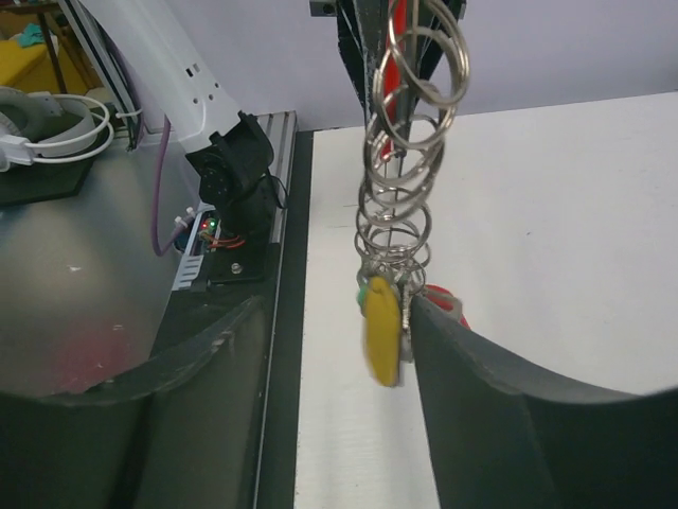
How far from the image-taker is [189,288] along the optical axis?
490 millimetres

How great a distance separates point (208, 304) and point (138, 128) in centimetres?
45.4

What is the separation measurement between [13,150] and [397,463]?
0.723 m

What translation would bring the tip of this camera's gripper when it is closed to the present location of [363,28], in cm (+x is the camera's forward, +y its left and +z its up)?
(2.3, -1.1, 11.5)

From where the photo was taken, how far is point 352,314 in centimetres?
44.7

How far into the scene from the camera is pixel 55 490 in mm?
47

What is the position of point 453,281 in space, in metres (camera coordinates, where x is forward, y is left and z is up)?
(0.461, -0.127, -0.024)

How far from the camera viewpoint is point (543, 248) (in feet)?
1.569

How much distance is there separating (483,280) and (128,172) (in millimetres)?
587

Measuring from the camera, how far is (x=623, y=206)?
1.672ft

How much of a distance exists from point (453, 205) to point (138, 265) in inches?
16.56

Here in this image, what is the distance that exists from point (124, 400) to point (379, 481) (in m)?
0.318

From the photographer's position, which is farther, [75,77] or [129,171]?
[75,77]

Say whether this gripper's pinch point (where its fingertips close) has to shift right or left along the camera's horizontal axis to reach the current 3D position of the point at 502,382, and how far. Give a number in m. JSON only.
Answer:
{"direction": "right", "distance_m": 0.031}

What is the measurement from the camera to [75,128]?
26.49 inches

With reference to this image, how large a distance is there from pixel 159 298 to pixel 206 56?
17.24 inches

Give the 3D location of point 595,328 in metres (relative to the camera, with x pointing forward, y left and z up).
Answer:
(0.401, -0.250, -0.067)

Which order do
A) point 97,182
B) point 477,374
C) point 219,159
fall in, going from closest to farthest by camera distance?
point 477,374
point 219,159
point 97,182

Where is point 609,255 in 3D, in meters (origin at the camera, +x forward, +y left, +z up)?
(0.460, -0.303, 0.005)

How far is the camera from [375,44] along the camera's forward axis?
0.556ft

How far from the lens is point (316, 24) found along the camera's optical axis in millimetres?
656

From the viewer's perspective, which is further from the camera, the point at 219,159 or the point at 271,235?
the point at 271,235

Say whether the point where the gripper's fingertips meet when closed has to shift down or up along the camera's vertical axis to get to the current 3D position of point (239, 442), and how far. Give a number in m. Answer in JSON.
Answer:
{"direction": "down", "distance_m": 0.033}

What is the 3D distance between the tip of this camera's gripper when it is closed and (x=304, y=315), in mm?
311

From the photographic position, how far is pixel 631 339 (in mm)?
389

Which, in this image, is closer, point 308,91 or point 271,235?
point 271,235

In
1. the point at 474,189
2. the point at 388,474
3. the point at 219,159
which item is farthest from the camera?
the point at 474,189
